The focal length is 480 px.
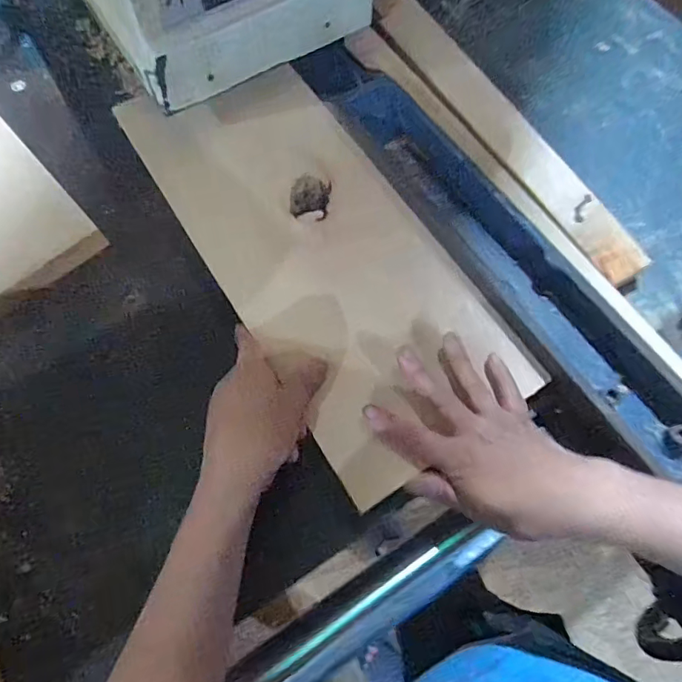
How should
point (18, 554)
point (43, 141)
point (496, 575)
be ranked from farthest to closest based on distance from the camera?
1. point (496, 575)
2. point (43, 141)
3. point (18, 554)

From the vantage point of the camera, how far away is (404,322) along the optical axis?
371 mm

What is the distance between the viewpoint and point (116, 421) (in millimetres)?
375

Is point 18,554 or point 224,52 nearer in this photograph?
point 18,554

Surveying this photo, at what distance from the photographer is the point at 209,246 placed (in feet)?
1.31

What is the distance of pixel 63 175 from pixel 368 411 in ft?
1.23

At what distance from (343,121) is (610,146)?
26.1cm

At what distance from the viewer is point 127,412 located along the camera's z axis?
37.8cm

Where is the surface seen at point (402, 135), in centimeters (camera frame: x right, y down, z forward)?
(5.6, -18.9, 43.7)

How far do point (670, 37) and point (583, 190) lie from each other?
0.26 m

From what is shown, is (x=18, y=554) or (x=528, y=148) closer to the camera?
(x=18, y=554)

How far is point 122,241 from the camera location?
0.43 m

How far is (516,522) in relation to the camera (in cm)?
29.1

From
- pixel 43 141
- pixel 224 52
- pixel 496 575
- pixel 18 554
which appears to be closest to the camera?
pixel 18 554

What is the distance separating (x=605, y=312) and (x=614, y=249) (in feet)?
0.24

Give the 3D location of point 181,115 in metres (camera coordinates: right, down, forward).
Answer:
(-0.145, -0.205, 0.433)

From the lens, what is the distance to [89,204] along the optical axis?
44.2cm

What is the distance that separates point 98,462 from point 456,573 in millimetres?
282

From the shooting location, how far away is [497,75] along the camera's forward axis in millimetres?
492

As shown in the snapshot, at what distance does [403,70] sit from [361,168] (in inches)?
5.04

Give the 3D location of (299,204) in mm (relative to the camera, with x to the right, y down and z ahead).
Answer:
(-36, -119, 414)

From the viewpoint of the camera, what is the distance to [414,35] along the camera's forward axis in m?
0.49
